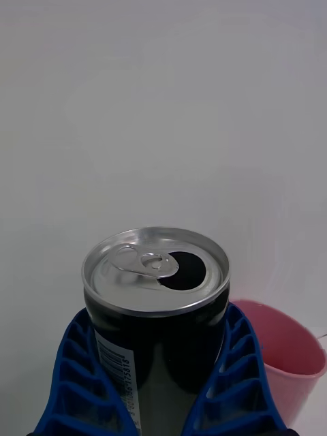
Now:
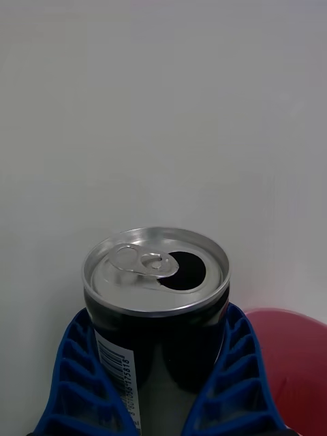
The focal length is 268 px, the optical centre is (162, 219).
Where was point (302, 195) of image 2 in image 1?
[278, 220]
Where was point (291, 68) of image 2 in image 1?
[275, 139]
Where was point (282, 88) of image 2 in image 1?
[269, 149]
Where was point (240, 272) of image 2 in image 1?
[231, 266]
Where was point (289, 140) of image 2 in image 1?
[271, 182]
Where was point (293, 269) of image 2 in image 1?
[269, 274]
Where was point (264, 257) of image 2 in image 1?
[249, 259]
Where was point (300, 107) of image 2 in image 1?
[279, 162]
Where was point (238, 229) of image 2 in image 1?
[233, 235]
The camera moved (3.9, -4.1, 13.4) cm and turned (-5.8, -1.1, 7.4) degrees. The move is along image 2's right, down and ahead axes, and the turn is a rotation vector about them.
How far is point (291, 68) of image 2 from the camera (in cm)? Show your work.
In image 1: (275, 139)
Lens distortion: small
Without the rotation = (275, 139) rotated by (5.8, 1.1, -7.4) degrees = (272, 93)
Parallax in y = 93 - 68 = 25 px
Pixels from centre = 93 - 219 = -126 px
Depth = (focal length × move down - pixels from centre × move ahead) / parallax = (268 × (-4.1) - (-126) × 13.4) / 25 = (-1098.8 - (-1688.4)) / 25 = 589.6 / 25 = 23.6 cm
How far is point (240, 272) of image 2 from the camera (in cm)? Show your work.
In image 1: (231, 266)
Lens distortion: small
Without the rotation = (231, 266) rotated by (5.8, 1.1, -7.4) degrees = (239, 229)
Parallax in y = 229 - 272 = -43 px
Pixels from centre = 229 - 219 = 10 px
Depth = (focal length × move down - pixels from centre × move ahead) / parallax = (268 × (-4.1) - 10 × 13.4) / (-43) = (-1098.8 - 134) / (-43) = -1232.8 / (-43) = 28.7 cm
